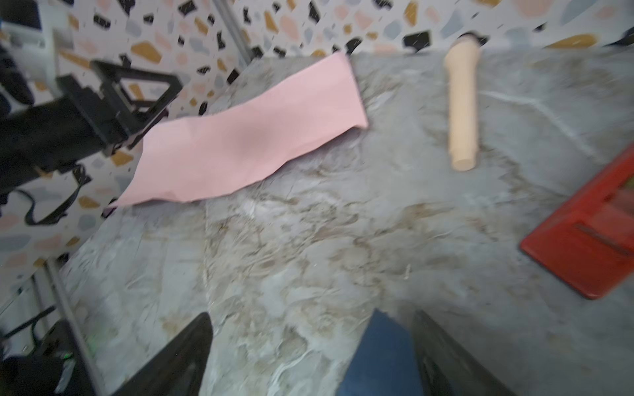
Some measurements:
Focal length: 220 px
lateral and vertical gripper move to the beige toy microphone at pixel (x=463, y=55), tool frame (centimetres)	right: 23.7, up: 11.5
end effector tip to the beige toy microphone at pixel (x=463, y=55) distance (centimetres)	42.4
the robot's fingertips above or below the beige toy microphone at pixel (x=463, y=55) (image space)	below
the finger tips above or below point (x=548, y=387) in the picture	above
